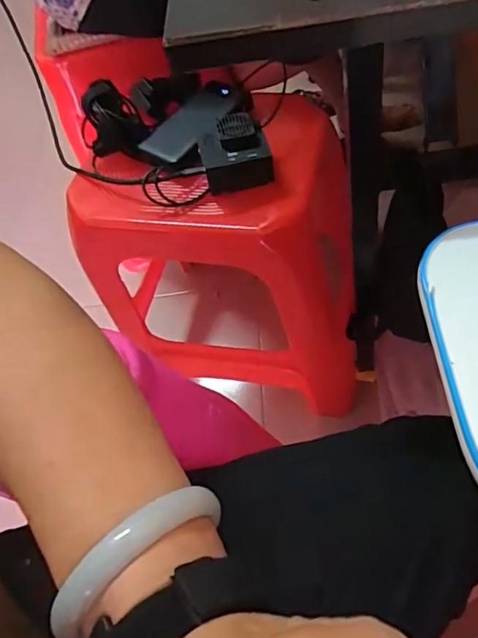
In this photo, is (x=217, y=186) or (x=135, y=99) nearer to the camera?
(x=217, y=186)

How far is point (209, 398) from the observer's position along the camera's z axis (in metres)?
0.390

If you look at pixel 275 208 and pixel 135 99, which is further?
pixel 135 99

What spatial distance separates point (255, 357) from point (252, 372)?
0.031 meters

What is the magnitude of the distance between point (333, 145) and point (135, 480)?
19.37 inches

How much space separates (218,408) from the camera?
40.2 centimetres

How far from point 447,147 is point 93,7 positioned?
588 millimetres

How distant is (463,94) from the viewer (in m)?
0.429

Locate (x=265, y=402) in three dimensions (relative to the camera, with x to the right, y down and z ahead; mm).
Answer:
(55, 145, 872)

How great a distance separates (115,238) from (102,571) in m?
0.484

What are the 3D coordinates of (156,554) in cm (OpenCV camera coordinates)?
(-2.7, 8.3, 18.6)

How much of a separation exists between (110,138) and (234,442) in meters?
0.415

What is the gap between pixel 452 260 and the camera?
0.864 ft

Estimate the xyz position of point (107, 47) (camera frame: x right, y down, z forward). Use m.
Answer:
(-0.204, -0.442, 0.786)

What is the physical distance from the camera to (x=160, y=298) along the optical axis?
1105 millimetres

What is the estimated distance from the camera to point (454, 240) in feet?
0.864

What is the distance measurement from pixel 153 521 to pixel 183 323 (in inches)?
36.21

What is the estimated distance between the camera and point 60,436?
0.217 metres

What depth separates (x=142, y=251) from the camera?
2.063 feet

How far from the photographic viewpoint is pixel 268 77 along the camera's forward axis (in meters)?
0.691
